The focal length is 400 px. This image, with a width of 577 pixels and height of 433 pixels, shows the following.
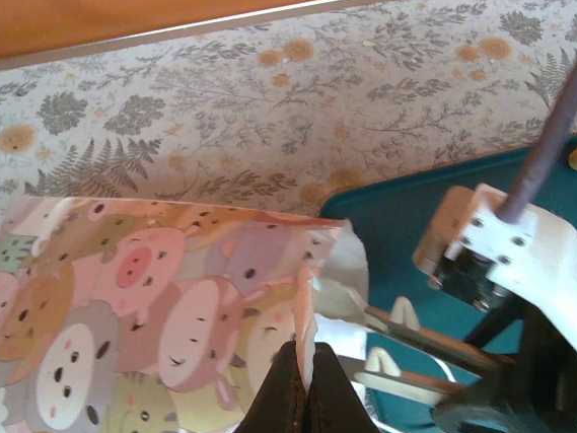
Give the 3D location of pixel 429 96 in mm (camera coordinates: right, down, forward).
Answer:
(173, -147, 484)

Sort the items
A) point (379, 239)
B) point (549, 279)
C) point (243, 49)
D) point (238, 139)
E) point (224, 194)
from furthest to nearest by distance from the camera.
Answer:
point (243, 49) > point (238, 139) > point (224, 194) > point (379, 239) > point (549, 279)

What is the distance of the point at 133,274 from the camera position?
0.836 ft

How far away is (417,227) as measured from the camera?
409mm

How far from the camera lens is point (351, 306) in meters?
0.251

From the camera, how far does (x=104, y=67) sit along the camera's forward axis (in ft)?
1.669

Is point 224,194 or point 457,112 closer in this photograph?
point 224,194

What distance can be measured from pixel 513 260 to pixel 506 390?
0.188 ft

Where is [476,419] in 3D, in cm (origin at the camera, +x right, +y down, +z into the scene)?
(8.6, 9.3, 17.6)

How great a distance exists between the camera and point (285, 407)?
0.062m

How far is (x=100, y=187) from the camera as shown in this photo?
0.439 m

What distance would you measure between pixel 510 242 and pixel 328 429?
0.381 ft

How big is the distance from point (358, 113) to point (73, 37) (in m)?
0.394

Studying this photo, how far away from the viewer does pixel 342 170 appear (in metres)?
0.443

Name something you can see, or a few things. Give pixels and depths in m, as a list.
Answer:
- paper bag (146, 317): 0.230 m

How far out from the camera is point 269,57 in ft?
1.682

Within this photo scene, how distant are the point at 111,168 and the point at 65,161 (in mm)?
54

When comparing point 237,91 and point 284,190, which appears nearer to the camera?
point 284,190
